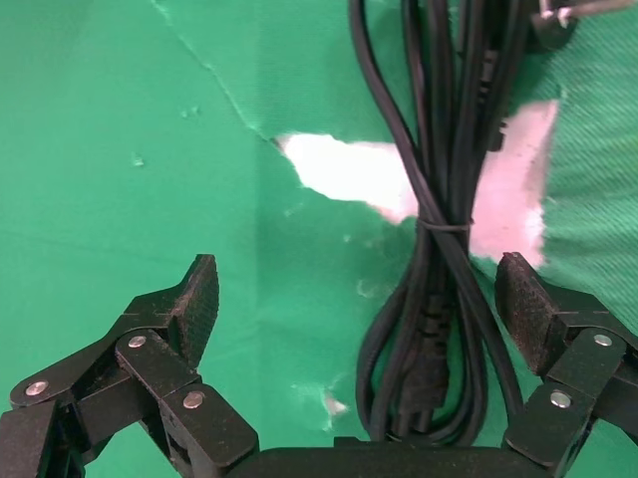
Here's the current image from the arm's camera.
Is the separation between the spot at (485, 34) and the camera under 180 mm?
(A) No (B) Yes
B
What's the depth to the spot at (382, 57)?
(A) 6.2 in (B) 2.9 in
A
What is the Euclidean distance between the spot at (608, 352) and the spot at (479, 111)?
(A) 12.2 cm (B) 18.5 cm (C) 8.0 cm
C
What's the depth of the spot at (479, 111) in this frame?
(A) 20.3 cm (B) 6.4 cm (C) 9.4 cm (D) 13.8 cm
D
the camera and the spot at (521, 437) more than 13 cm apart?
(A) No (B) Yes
A
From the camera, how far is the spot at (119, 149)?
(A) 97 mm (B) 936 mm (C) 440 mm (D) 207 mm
D
